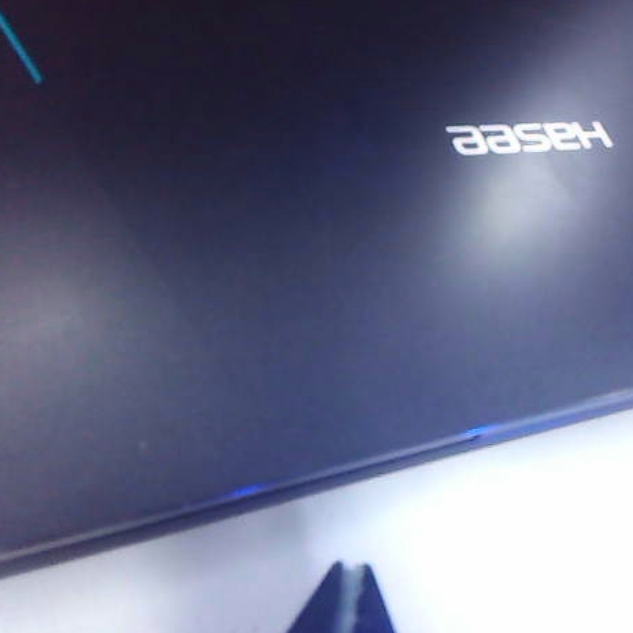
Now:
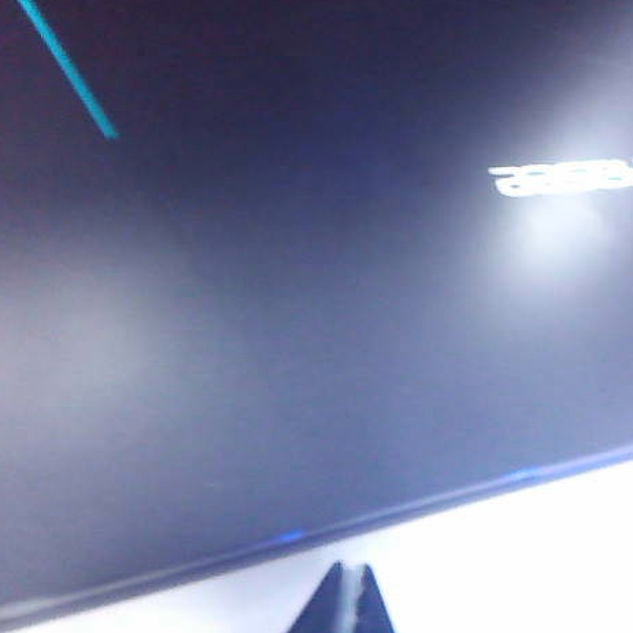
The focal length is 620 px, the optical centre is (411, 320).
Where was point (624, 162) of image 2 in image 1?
[579, 125]
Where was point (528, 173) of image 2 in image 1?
[485, 132]
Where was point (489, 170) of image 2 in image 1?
[447, 128]
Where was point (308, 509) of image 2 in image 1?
[256, 467]
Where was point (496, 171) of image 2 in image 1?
[454, 130]
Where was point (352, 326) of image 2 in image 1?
[303, 284]
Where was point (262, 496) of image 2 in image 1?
[206, 455]
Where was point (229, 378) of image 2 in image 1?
[172, 337]
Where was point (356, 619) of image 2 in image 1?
on the gripper
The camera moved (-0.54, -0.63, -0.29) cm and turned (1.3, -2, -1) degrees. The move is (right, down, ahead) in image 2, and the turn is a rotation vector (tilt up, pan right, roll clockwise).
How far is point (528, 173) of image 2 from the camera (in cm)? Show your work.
Same point in image 1: (485, 132)
Lens distortion: small
With the camera's turn undone = (485, 132) rotated by (-1.3, 2, 1) degrees = (510, 148)
Shift in y = 148 − 173 = -25 px
Pixels from centre = 148 − 320 = -172 px
Depth = (focal length × move down − pixels from centre × move ahead) ÷ shift = (620 × (-0.63) − (-172) × (-0.29)) ÷ (-25) = (-390.6 − 49.88) ÷ (-25) = -440.48 ÷ (-25) = 17.6 cm
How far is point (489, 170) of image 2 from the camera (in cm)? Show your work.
Same point in image 1: (447, 128)
Lens distortion: small
With the camera's turn undone = (447, 128) rotated by (-1.3, 2, 1) degrees = (472, 144)
Shift in y = 144 − 170 = -26 px
Pixels from centre = 144 − 320 = -176 px
Depth = (focal length × move down − pixels from centre × move ahead) ÷ shift = (620 × (-0.63) − (-176) × (-0.29)) ÷ (-26) = (-390.6 − 51.04) ÷ (-26) = -441.64 ÷ (-26) = 17.0 cm
